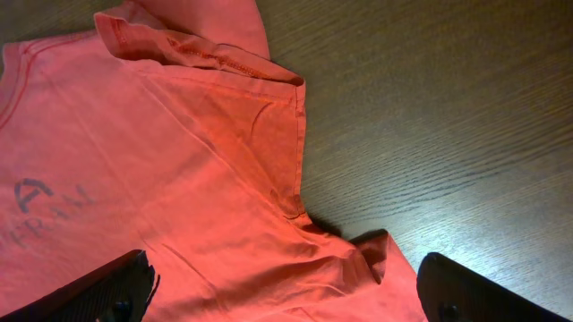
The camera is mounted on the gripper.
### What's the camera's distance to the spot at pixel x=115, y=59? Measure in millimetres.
Roughly 264 millimetres.

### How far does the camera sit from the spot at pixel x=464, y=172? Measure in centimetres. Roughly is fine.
Roughly 28 centimetres.

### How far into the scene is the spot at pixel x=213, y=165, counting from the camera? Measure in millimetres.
Roughly 282 millimetres.

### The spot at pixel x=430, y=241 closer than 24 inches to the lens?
Yep.

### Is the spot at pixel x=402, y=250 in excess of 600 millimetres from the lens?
Nope.

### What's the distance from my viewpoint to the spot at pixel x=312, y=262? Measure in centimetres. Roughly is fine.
Roughly 30 centimetres.

